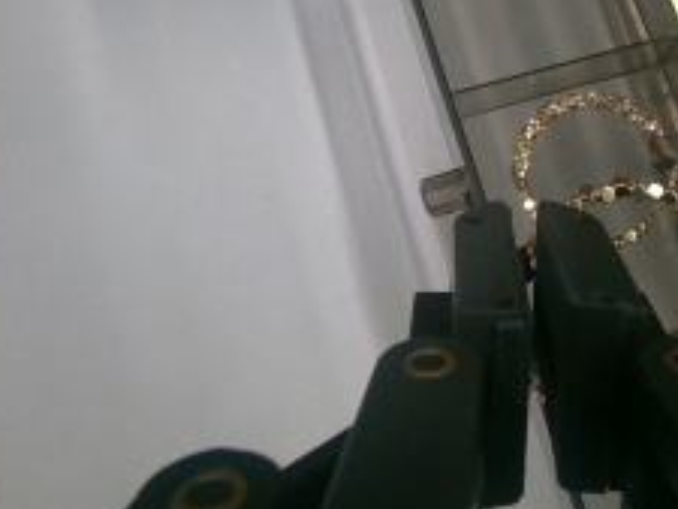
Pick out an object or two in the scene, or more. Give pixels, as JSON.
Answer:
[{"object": "thin gold chain bracelet", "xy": [625, 194]}]

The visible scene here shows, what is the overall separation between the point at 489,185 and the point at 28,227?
0.461ft

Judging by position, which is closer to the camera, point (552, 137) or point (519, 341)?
point (519, 341)

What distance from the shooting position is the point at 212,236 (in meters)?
0.21

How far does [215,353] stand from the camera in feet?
0.66

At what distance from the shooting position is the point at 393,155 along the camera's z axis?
21.0cm

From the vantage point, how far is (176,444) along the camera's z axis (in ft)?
0.65

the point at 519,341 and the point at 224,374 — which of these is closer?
the point at 519,341

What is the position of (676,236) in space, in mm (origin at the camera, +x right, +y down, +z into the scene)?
(109, -5, 198)

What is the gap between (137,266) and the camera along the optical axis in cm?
20.8

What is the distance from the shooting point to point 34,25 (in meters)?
0.23

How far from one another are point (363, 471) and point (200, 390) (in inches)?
5.99

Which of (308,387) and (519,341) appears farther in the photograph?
(308,387)

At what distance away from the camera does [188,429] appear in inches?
7.79

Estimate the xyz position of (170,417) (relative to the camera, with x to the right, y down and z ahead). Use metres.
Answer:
(-0.046, 0.046, 0.199)

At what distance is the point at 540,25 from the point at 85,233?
16.2 centimetres

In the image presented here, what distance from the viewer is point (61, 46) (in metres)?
0.23

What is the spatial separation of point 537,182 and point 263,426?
11.2 cm
